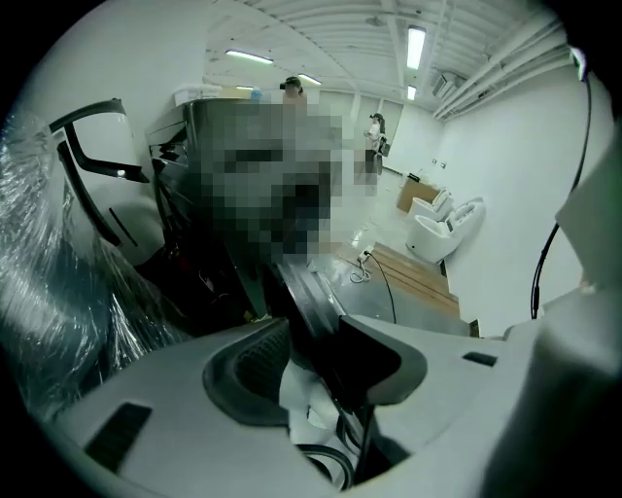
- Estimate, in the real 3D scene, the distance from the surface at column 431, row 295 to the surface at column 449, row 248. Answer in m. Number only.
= 0.86
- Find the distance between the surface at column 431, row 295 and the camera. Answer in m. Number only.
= 1.02
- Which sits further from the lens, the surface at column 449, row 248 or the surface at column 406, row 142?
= surface at column 406, row 142
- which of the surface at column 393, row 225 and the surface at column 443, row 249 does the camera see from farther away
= surface at column 393, row 225
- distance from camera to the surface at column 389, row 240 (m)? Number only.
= 1.79
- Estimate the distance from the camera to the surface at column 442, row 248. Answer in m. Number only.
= 1.44
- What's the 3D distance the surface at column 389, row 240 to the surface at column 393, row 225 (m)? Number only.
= 0.48
